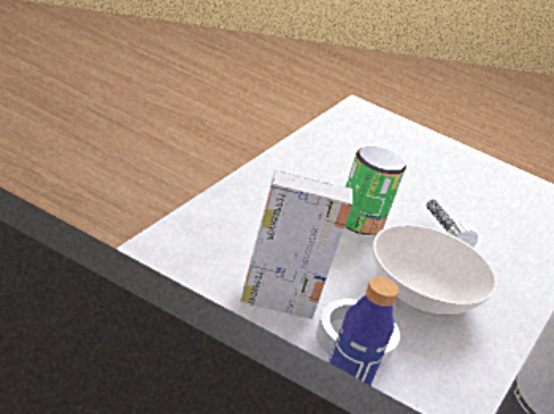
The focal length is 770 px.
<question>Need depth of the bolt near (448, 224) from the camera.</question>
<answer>112.7 centimetres</answer>
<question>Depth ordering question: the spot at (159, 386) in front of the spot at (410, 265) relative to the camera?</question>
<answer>Yes</answer>
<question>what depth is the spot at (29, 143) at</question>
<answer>236.1 centimetres</answer>
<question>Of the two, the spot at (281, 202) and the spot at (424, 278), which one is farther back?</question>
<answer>The spot at (424, 278)</answer>
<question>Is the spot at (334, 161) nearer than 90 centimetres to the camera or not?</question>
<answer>No</answer>
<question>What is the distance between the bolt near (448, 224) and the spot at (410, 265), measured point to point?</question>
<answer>12.0 centimetres</answer>
